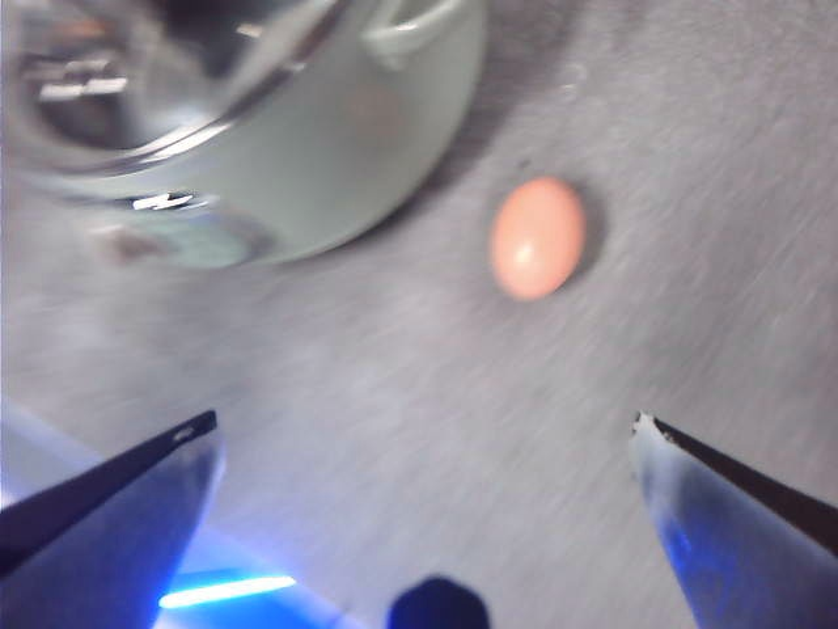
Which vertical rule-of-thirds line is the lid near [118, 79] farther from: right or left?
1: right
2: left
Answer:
1
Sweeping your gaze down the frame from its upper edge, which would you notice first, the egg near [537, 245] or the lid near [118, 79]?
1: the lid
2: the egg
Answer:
1
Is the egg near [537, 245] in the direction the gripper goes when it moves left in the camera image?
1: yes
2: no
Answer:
2
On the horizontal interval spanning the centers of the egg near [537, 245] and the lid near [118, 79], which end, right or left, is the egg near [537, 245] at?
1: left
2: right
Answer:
2
